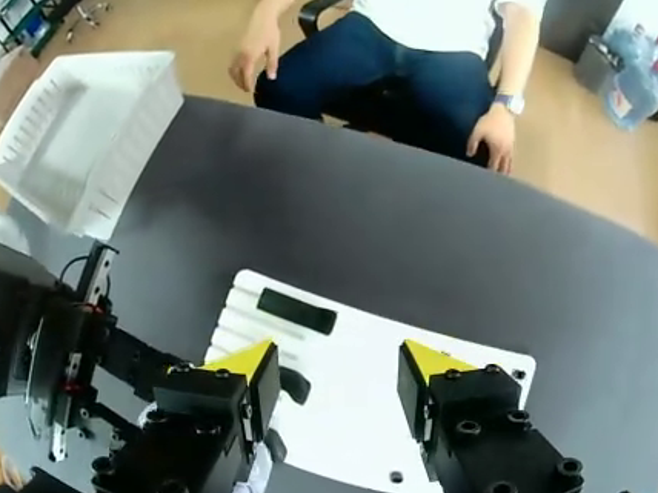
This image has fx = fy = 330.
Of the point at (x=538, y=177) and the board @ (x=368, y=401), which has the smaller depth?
board @ (x=368, y=401)
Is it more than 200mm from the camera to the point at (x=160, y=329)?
Yes.
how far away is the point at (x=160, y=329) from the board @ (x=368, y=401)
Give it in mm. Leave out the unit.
212
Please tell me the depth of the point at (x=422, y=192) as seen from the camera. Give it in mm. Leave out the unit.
316
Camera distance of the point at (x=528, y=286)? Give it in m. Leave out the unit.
0.279
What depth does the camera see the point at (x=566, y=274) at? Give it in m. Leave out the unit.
0.278
